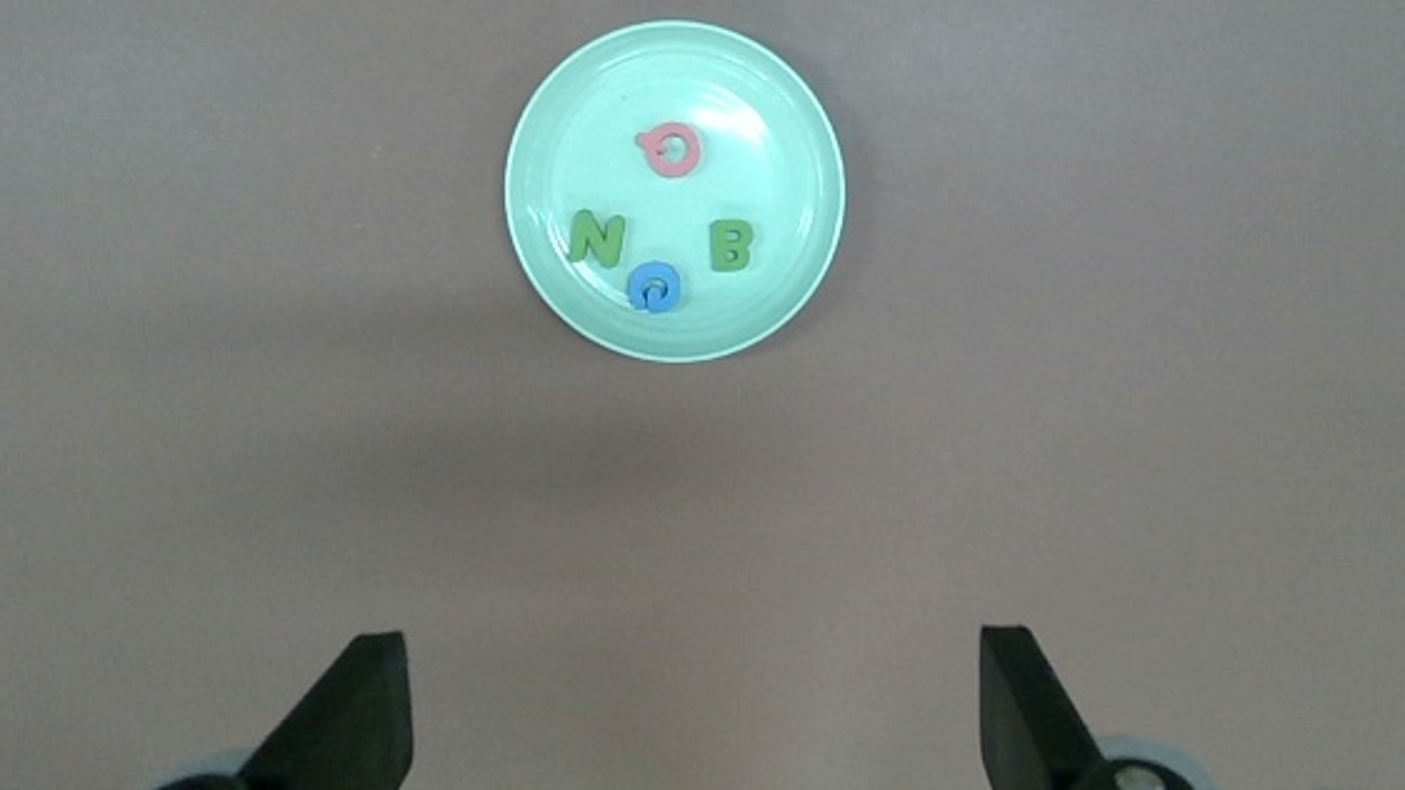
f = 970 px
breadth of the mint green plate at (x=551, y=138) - 20 cm
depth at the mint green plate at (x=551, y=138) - 57 cm
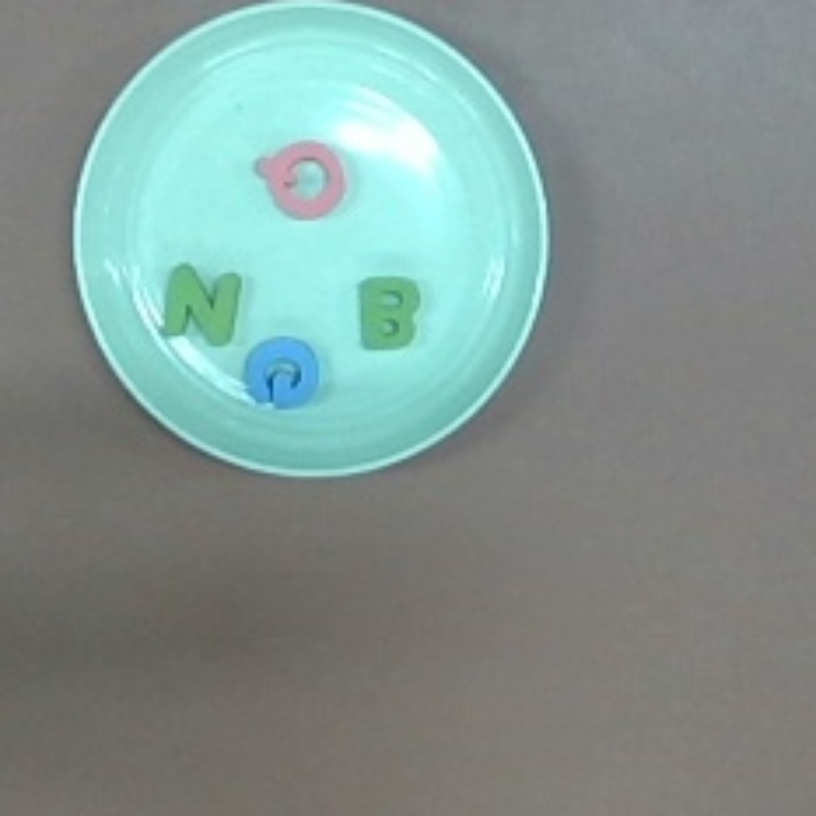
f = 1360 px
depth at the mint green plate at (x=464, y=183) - 58 cm
